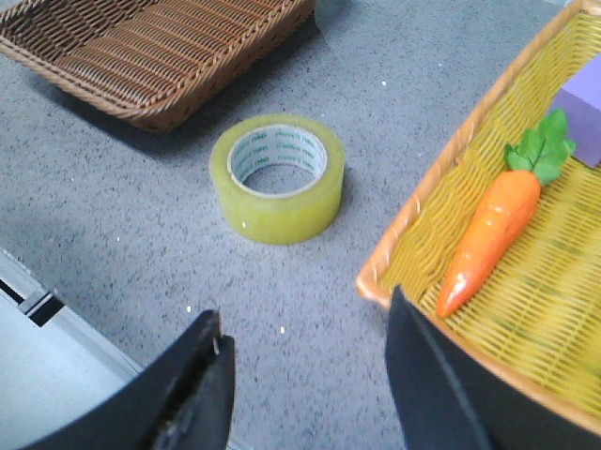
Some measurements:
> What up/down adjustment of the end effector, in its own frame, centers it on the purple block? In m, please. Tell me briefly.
0.027 metres up in the wrist view.
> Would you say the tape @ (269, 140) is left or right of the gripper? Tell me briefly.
From what I can see, left.
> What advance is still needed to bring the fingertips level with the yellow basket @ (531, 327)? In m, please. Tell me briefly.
0.184 metres or so.
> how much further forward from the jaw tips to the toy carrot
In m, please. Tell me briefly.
About 0.230 metres along the axis.
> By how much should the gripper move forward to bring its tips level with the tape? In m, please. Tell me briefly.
0.312 metres ahead.
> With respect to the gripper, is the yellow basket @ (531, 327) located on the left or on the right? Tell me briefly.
For the yellow basket @ (531, 327), it's right.
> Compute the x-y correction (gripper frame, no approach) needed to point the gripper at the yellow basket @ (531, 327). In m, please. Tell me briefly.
Go 0.161 metres right and 0.120 metres down.
